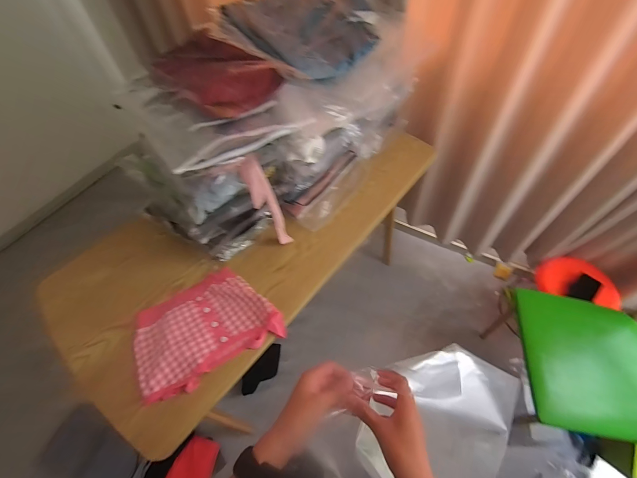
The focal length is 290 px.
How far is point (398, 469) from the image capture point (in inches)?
11.87

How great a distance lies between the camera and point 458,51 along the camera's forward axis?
33.33 inches

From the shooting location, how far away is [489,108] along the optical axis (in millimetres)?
910

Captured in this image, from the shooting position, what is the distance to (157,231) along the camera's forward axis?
0.890m

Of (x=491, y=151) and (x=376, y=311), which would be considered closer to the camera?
(x=491, y=151)

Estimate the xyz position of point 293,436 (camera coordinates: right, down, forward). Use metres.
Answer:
(-0.028, 0.218, 0.323)

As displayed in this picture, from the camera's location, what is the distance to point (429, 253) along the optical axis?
1.718 meters

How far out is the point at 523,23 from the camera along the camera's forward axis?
73.4cm

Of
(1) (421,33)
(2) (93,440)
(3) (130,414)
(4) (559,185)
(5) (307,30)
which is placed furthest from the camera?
(2) (93,440)

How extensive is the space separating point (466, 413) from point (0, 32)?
829mm

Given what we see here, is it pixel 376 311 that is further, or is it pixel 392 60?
pixel 376 311

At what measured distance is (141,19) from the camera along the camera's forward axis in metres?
1.355

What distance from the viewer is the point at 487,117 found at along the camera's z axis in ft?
3.054

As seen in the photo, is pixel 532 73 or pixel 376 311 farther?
pixel 376 311

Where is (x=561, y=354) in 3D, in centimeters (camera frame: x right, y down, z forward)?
(91.4, 43.3, 109.9)

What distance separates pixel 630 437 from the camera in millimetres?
927

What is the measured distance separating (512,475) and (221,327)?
4.062 ft

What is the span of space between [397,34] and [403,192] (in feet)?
1.468

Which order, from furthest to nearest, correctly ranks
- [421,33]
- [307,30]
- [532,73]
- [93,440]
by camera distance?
[93,440], [421,33], [532,73], [307,30]

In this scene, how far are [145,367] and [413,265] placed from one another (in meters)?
1.439

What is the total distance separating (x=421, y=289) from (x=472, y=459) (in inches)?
48.51

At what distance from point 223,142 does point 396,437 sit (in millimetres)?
505

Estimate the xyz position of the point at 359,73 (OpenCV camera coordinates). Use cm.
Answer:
(10.0, -40.8, 72.1)
